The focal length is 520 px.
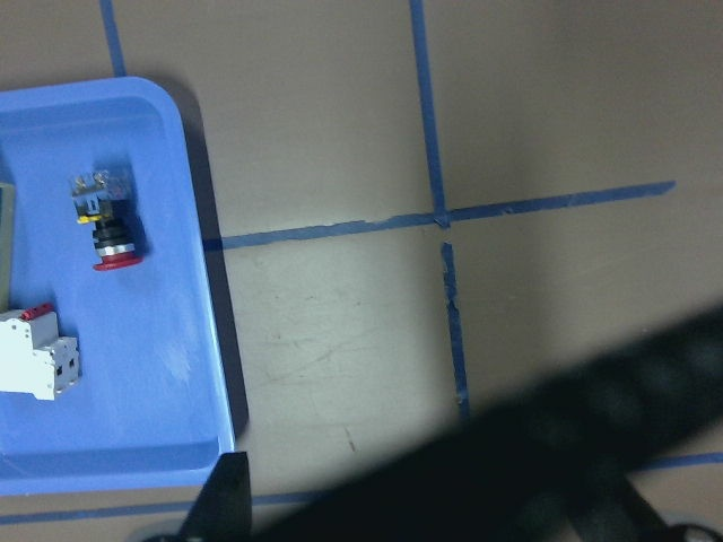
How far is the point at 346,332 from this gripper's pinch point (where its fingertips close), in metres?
0.29

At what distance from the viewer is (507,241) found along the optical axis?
0.43m

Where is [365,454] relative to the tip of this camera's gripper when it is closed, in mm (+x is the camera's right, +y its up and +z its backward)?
(-12, -106, -312)

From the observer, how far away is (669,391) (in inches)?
17.64

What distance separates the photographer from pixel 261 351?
17.99 inches

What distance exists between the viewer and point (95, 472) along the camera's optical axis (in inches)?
18.22

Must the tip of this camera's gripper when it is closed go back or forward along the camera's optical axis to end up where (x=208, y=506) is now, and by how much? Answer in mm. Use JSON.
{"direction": "back", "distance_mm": 43}

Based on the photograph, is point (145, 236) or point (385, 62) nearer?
point (385, 62)

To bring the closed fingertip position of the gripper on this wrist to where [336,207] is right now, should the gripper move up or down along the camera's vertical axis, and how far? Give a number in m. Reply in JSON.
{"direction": "up", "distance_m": 0.112}

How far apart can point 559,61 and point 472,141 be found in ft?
0.29

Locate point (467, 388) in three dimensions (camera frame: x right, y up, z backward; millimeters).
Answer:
(89, -101, -456)

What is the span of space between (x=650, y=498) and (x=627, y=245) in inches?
9.19

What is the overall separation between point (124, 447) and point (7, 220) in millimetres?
222

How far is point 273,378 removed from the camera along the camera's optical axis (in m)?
0.46

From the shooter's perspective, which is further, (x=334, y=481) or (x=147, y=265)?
(x=334, y=481)

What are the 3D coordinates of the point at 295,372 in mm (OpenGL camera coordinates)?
(-61, -87, -459)

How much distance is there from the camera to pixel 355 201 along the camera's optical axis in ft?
1.40

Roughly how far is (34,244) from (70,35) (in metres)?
0.17

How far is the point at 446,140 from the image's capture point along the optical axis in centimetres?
41.5

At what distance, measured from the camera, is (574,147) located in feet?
1.35

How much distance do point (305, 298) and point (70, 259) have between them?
8.02 inches

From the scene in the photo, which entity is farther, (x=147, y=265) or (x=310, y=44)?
(x=147, y=265)

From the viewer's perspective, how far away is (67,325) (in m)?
0.46

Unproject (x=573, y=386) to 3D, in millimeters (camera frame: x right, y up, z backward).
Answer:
(180, -98, -451)

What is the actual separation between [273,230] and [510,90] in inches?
8.58
